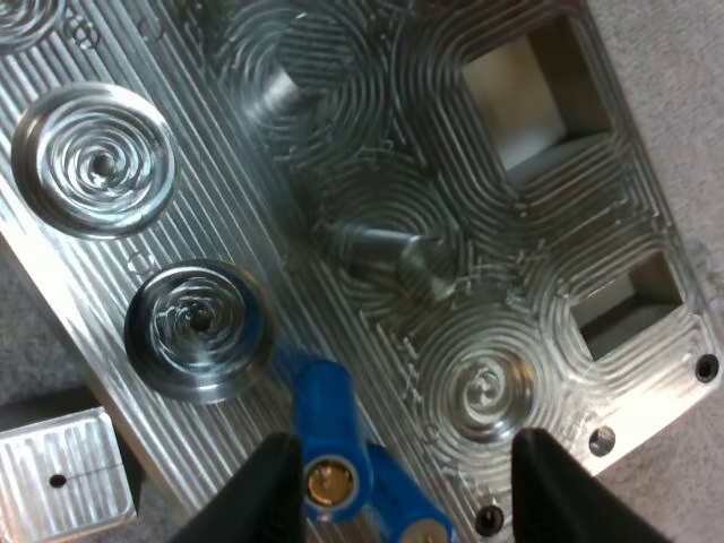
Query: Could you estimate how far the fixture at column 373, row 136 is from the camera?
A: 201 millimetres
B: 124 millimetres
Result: A: 201 millimetres
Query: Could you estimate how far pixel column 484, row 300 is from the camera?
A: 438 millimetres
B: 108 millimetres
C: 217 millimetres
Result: C: 217 millimetres
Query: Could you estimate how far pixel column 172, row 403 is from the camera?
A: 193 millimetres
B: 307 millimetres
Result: A: 193 millimetres
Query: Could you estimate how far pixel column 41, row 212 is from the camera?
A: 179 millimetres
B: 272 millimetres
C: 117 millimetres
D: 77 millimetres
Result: A: 179 millimetres
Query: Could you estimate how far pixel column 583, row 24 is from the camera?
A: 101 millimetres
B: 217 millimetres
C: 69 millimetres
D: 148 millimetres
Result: B: 217 millimetres
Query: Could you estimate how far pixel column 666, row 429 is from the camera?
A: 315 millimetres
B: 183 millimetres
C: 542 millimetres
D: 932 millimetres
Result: A: 315 millimetres
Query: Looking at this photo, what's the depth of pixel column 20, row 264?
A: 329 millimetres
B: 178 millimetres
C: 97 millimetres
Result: B: 178 millimetres
